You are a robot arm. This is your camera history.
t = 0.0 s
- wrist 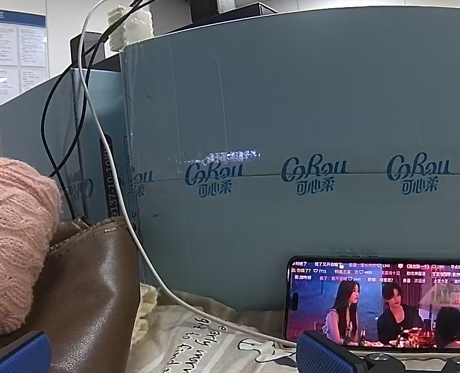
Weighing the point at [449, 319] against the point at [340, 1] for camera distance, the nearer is the point at [449, 319].
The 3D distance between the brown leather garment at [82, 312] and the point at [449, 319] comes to 274mm.
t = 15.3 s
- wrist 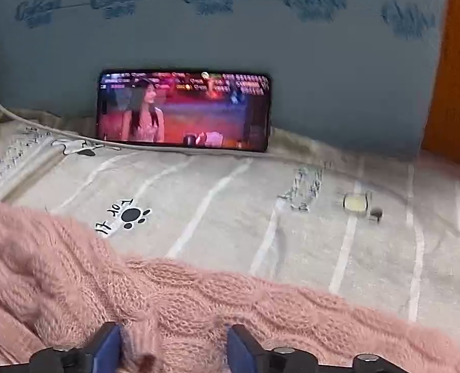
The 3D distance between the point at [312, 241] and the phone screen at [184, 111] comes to 179mm.
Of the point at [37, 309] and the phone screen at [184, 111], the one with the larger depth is the phone screen at [184, 111].
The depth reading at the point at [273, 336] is 154mm.
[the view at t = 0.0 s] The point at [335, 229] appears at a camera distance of 301mm.
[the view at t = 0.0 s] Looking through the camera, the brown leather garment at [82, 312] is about 227mm away.
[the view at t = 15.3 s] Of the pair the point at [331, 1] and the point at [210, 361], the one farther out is the point at [331, 1].
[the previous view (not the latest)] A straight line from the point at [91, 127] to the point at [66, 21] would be 2553mm long.
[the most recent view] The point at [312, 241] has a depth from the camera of 222mm.
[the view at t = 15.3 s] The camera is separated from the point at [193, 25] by 322mm.
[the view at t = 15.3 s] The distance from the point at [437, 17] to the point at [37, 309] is 380mm.
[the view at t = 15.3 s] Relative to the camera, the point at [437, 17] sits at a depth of 291mm.
